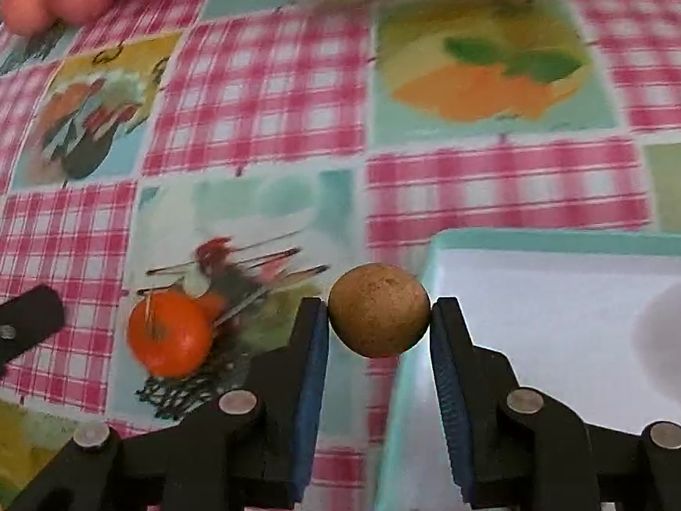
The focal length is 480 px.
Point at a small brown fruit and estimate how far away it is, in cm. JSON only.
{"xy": [377, 306], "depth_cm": 11.8}
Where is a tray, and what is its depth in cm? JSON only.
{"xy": [586, 313], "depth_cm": 17.1}
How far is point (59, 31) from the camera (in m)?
0.350
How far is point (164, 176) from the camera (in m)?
0.237
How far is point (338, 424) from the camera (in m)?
0.170
